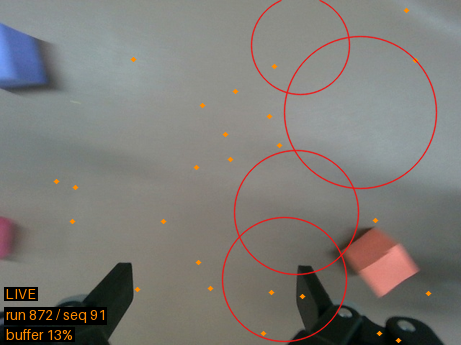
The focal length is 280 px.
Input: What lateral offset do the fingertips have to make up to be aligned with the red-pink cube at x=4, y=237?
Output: Left by 13.1 inches
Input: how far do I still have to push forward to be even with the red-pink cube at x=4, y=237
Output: About 9.7 inches
